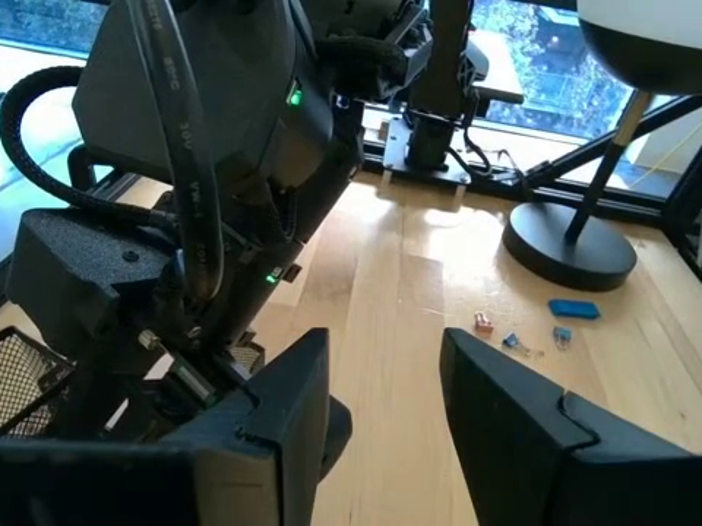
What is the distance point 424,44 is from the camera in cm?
19.8

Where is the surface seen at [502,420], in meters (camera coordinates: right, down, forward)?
(0.023, 0.024, 0.073)

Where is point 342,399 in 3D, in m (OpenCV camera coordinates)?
(-0.007, 0.105, 0.363)

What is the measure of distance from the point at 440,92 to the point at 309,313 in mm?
335

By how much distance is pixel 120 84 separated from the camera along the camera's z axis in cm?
14.4

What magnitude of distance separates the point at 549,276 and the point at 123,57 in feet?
1.622

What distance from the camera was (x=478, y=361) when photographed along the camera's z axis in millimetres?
85

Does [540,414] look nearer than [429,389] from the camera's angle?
Yes

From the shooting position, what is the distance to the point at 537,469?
63mm

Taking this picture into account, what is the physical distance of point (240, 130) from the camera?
0.137m

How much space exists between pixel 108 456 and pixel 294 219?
0.542 feet

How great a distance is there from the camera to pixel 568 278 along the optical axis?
528 millimetres

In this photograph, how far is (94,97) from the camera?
14.7 cm

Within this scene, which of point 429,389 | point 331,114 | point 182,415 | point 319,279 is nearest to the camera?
point 331,114

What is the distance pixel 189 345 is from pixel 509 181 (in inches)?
22.86

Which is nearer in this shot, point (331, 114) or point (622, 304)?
point (331, 114)

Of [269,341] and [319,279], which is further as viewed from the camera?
[319,279]

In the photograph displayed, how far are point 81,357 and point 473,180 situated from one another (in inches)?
23.71

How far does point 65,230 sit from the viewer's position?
0.159 meters

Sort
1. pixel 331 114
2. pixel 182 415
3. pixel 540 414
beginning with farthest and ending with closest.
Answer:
pixel 182 415 > pixel 331 114 > pixel 540 414

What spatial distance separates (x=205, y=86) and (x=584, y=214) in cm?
52.8

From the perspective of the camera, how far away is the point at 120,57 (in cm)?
14.3

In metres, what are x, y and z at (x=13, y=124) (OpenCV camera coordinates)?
(-0.127, -0.052, 0.171)
